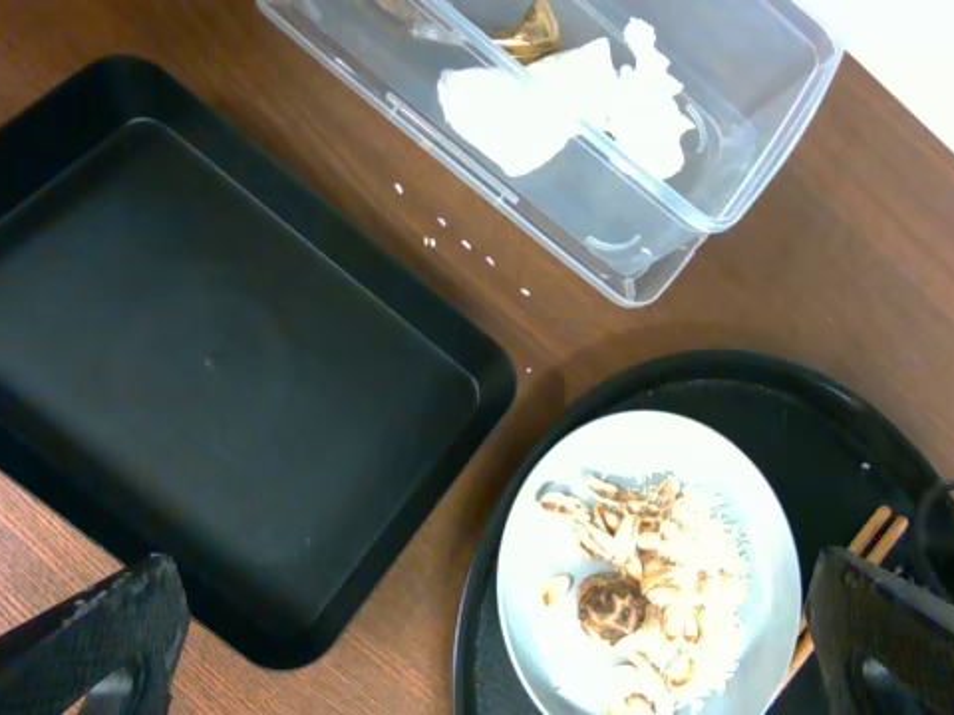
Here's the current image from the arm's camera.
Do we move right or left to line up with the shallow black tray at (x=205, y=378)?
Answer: Left.
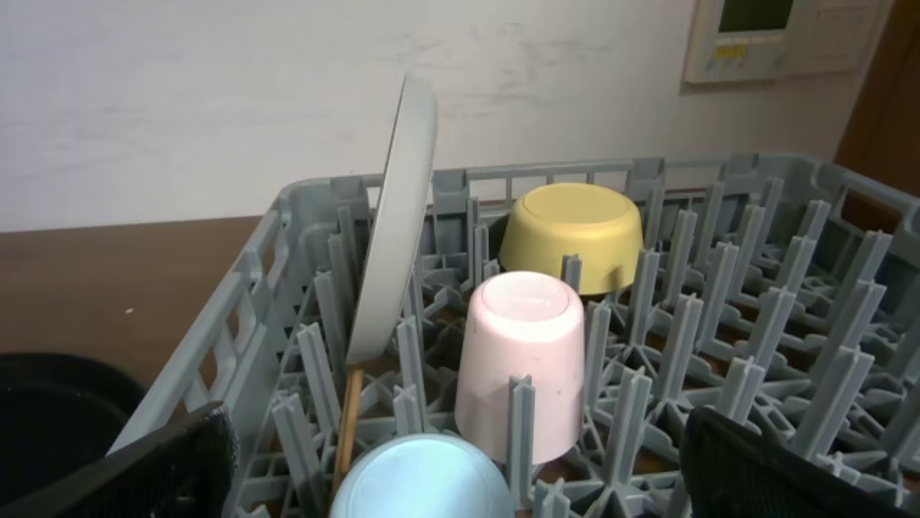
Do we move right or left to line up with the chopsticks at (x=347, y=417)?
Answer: Left.
